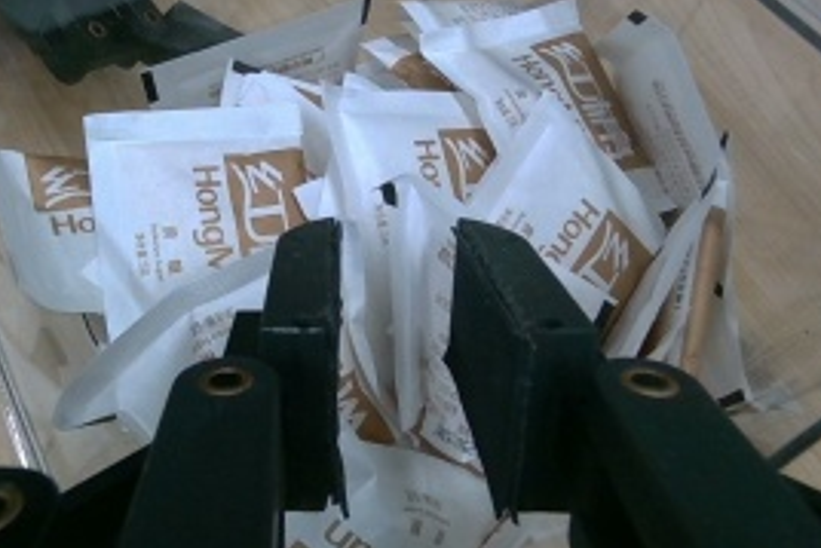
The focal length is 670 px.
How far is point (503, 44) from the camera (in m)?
0.182
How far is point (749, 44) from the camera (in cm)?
24.9
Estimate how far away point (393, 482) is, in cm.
12.4
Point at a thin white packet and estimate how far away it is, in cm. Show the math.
Pixel: (197, 169)
Edges: (98, 227), (299, 208)
Size in the image = √((299 - 98)² + (227 - 208)²) = 202 px
Actual size ≈ 4.4 cm
Distance = focal length · actual size / size in the image = 670 · 4.4 / 202 = 14.6 cm
